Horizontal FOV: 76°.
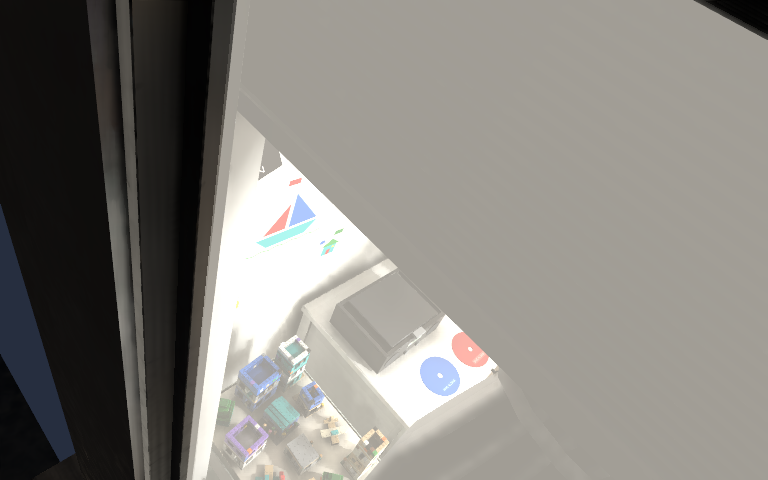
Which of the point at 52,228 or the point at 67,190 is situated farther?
the point at 52,228

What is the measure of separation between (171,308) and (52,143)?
7.13 inches

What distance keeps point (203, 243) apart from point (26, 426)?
199.5 cm

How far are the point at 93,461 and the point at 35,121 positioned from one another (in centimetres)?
96.3

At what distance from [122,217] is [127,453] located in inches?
19.88

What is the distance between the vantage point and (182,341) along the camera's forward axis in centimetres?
51.9

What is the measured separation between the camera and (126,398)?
58.9 centimetres

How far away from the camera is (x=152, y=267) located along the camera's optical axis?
1.414 ft

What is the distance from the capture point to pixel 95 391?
0.73 meters

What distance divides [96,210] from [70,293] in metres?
0.26

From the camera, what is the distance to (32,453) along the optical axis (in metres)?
1.80

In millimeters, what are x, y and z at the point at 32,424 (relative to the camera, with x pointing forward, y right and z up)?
(1864, -1324, -695)

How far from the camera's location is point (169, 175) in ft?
1.22

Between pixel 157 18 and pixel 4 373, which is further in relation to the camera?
pixel 4 373

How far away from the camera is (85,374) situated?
73.8cm

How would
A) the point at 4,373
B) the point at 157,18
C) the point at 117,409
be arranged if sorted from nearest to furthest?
the point at 157,18, the point at 117,409, the point at 4,373

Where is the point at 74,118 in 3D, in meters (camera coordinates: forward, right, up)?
(0.354, -0.222, 0.087)

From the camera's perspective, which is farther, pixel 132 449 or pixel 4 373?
pixel 4 373

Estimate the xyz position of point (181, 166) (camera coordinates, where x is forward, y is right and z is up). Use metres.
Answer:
(0.375, -0.154, 0.056)

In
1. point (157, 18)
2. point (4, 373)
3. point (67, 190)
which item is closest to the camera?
point (157, 18)

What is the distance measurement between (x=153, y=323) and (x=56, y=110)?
214 mm

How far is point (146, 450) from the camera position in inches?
27.61

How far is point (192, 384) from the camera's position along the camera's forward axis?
57.8 centimetres
